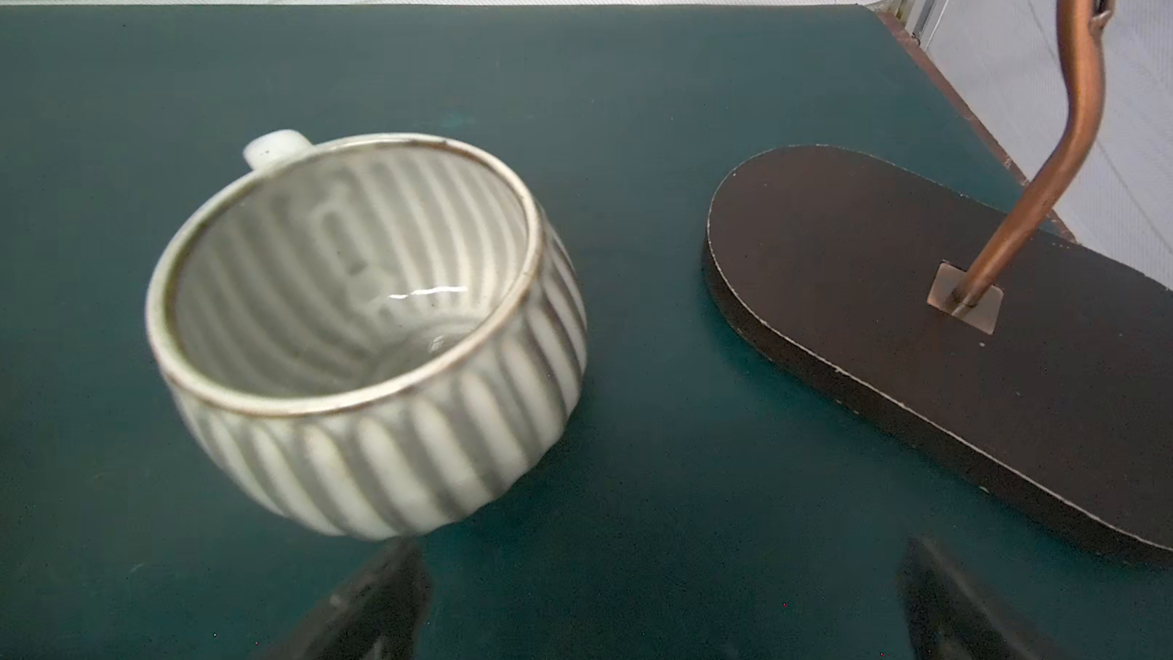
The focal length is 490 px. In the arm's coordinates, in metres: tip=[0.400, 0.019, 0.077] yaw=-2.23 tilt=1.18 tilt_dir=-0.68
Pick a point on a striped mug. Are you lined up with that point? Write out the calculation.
Striped mug: pixel (366, 319)
Going straight down, the gripper lands at: (631, 635)
Offset right in the image ≈ -0.097 m
Offset up in the image ≈ 0.081 m
Image right, in the arm's axes = (cos(yaw), sin(yaw)) = (cos(-2.23), sin(-2.23)) = (-0.612, -0.790)
Image up, in the arm's axes = (-sin(yaw), cos(yaw)) = (0.790, -0.612)
Move = offset right × image right + offset up × image up = -0.097 × (-0.612, -0.790) + 0.081 × (0.790, -0.612) = (0.123, 0.027) m
Target = tip + move = (0.400, 0.019) + (0.123, 0.027) = (0.523, 0.046) m
Length of the move = √(0.123² + 0.027²) = 0.126 m
Lined up (within 0.02 m)? 0.126 ≥ 0.02, so no
